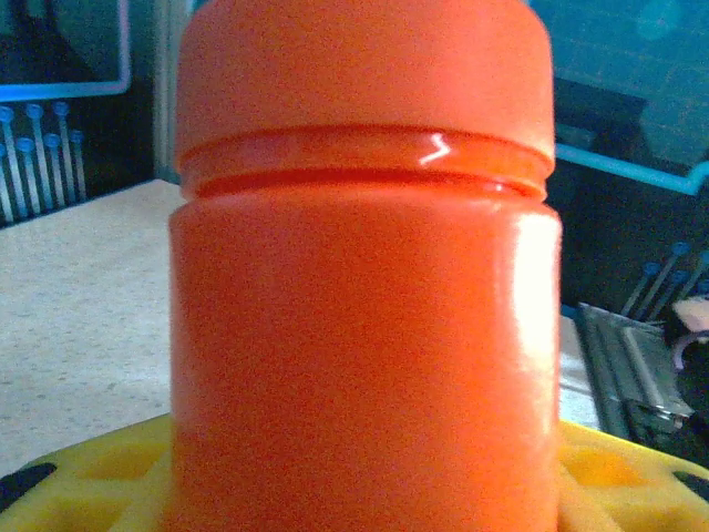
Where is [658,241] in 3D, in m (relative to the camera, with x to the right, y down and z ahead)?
(0.419, -0.033, 0.587)

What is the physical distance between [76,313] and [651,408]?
599mm

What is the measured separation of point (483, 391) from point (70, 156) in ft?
2.318

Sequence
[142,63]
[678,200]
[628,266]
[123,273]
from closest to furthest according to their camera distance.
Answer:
[123,273]
[678,200]
[628,266]
[142,63]

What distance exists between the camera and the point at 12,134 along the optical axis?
51.5 centimetres

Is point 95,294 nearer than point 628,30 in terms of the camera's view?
Yes

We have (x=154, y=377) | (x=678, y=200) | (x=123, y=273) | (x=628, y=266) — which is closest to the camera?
(x=154, y=377)

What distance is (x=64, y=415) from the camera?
1.047 ft

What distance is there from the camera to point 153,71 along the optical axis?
0.686 metres

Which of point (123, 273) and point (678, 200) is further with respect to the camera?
point (678, 200)

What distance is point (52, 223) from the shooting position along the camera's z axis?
0.550 meters

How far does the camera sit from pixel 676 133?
0.537 metres

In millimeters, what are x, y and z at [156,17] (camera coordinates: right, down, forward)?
(-302, -378, 651)

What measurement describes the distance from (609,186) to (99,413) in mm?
639

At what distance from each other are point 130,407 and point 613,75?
642mm

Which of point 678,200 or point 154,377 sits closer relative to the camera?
point 154,377

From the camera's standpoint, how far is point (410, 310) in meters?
0.044

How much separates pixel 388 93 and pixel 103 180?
743mm

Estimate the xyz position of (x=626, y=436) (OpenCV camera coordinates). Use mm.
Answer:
(269, 169, 421)

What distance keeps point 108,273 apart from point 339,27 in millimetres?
518

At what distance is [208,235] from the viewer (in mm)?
49

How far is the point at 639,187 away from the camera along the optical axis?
0.571 metres

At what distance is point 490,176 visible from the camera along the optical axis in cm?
5.0
